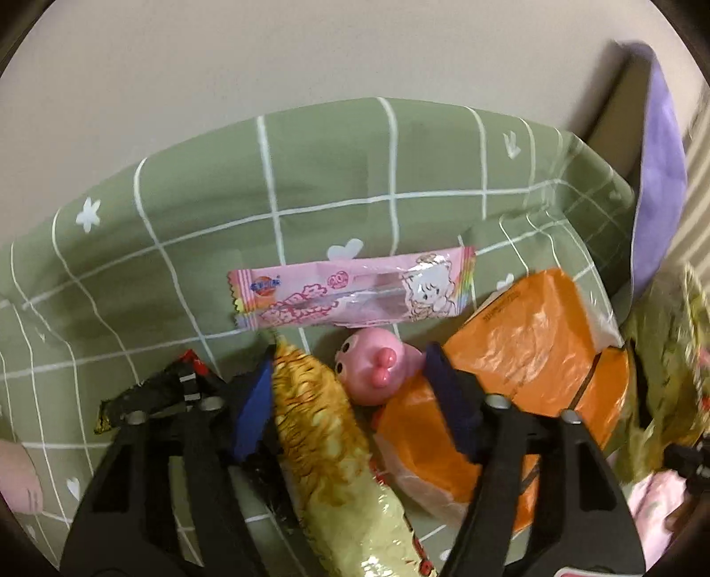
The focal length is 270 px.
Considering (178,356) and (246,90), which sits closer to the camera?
(246,90)

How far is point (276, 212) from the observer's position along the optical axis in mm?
84

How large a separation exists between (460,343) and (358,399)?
1.86 inches

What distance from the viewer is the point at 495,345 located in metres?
0.10

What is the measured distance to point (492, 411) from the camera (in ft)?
0.22

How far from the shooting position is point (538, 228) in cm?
15.6

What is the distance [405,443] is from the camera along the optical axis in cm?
9.0

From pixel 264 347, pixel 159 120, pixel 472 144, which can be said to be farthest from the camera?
pixel 264 347

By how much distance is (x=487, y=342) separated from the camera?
0.336 ft

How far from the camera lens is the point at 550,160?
12.6 centimetres

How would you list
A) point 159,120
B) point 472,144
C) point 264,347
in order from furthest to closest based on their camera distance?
point 264,347 → point 472,144 → point 159,120

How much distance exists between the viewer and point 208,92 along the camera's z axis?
0.234 feet

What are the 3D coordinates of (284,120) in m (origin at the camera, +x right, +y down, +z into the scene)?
(-0.020, -0.051, 0.070)

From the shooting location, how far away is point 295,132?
72 mm

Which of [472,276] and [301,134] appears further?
[472,276]

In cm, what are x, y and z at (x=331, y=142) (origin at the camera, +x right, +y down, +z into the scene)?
(-0.6, -4.6, 7.7)

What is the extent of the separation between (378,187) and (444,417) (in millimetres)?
83

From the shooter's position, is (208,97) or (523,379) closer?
(208,97)

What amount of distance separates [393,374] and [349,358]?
0.059 ft

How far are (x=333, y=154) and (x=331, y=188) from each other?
1.2 centimetres

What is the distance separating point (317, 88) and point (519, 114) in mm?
141

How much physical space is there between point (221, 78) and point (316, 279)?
8.9cm

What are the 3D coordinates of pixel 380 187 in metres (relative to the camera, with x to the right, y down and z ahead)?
(0.010, -0.036, 0.092)
